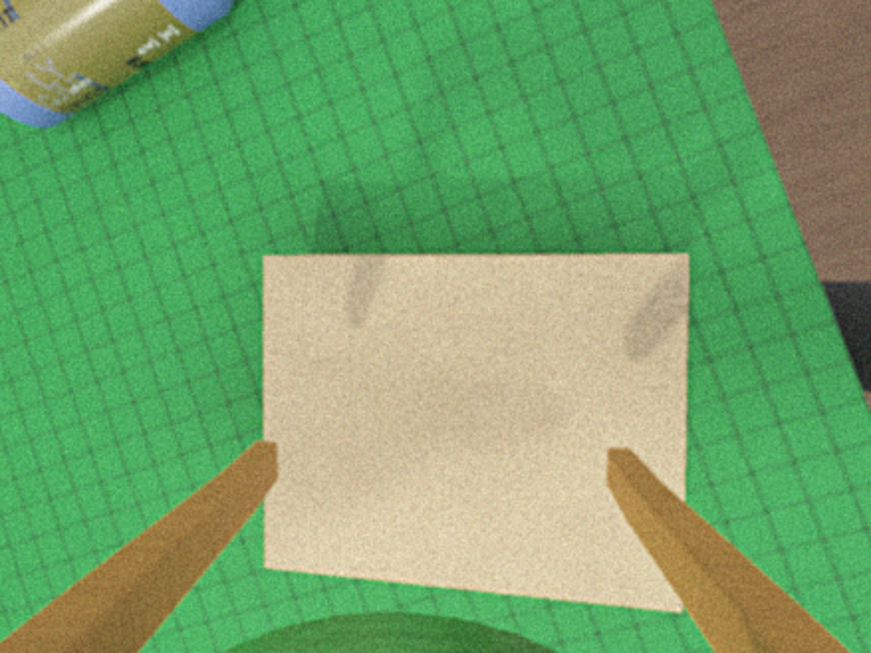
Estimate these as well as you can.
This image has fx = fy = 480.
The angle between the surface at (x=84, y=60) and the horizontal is 70°.
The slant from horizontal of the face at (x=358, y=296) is 0°.
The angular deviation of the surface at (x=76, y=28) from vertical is 42°.
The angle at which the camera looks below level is 79°.
